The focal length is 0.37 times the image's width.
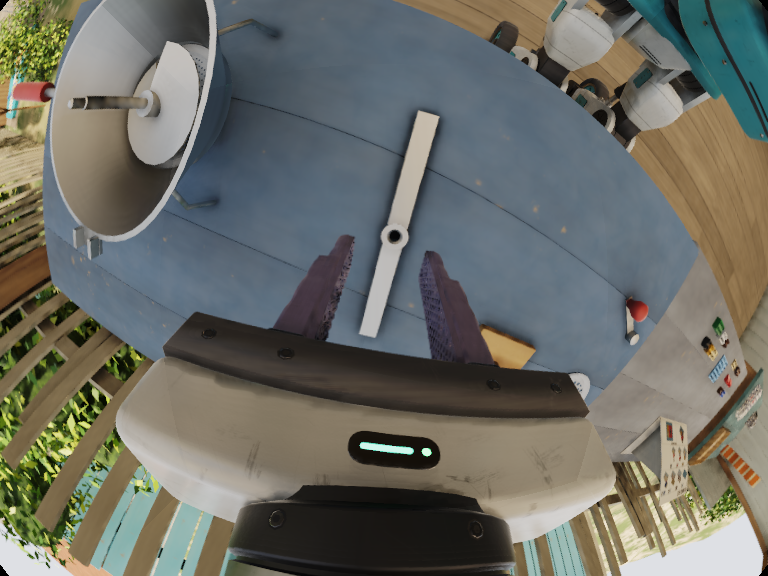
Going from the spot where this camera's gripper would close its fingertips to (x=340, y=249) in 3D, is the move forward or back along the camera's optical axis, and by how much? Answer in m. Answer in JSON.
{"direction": "back", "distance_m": 0.037}

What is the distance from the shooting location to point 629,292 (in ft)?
0.974

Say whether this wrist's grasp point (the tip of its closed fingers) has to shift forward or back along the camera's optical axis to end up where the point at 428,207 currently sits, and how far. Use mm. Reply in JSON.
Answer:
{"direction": "forward", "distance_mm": 60}

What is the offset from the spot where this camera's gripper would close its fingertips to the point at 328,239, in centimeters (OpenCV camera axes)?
(-5.9, -2.8, 7.8)

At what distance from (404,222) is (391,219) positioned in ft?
0.041

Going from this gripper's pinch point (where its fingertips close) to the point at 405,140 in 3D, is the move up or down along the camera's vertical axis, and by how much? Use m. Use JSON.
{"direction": "up", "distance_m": 0.115}

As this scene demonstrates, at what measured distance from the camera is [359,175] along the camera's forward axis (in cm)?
25.6

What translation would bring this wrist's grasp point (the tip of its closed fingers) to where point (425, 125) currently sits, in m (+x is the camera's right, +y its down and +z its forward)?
(0.034, -0.122, 0.016)

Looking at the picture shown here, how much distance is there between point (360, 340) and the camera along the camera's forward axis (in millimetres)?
341

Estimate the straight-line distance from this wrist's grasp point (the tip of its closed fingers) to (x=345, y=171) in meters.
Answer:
0.108

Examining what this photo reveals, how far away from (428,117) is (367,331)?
233 millimetres

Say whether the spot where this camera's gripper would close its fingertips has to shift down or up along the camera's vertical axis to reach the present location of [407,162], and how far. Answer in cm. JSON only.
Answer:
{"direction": "up", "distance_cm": 9.1}

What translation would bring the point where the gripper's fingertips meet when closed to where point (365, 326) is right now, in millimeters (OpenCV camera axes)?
(-24, 65, 112)

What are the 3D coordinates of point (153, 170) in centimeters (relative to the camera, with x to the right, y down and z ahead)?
(-22.1, -11.3, 19.4)

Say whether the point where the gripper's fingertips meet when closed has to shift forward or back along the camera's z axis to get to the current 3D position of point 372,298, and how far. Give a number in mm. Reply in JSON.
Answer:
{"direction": "forward", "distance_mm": 96}

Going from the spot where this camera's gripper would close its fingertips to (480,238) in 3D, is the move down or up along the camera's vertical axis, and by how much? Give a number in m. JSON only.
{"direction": "up", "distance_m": 0.029}

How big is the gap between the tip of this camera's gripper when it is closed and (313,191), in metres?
0.117

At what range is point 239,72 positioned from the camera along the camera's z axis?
20.5 cm

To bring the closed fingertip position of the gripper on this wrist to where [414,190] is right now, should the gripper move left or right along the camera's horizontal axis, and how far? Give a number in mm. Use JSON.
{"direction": "right", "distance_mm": 25}
